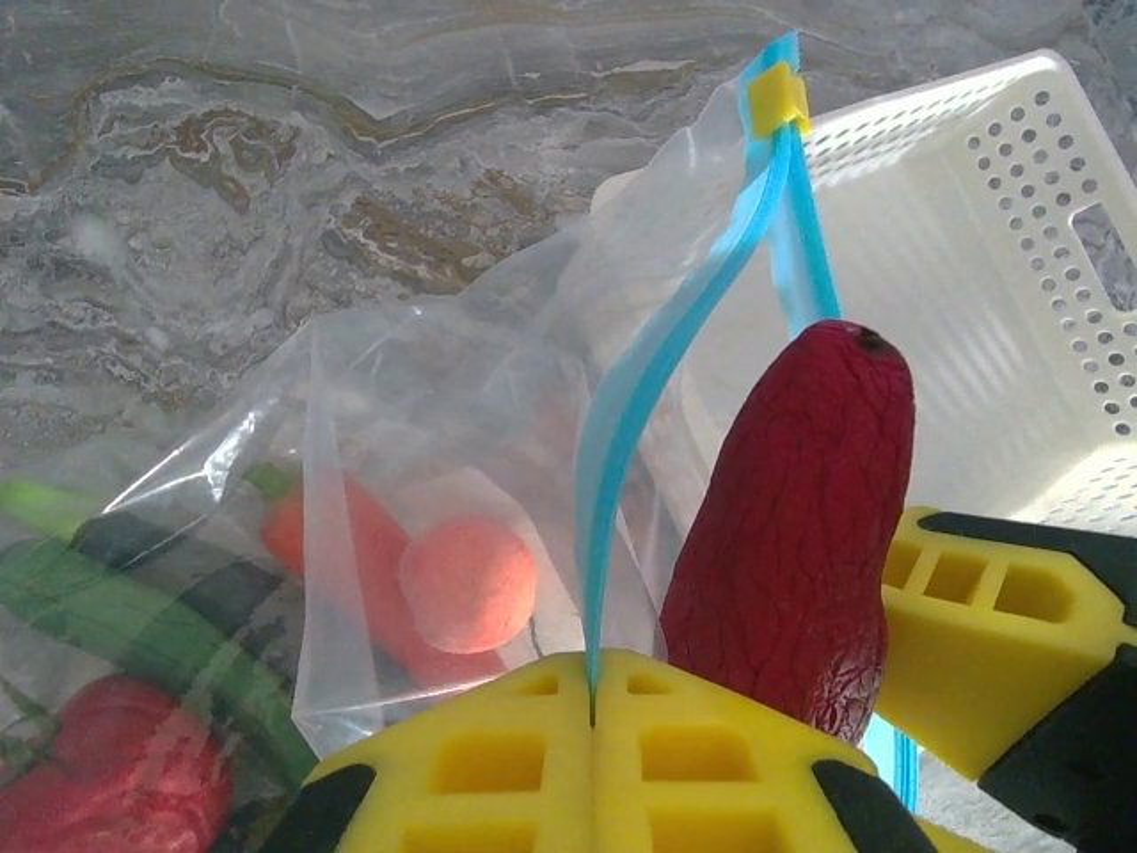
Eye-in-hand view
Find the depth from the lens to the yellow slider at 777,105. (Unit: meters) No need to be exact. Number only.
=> 0.12
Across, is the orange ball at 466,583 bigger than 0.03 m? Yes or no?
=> yes
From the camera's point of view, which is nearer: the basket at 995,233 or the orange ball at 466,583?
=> orange ball
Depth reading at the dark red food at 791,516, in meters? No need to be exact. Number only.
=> 0.10
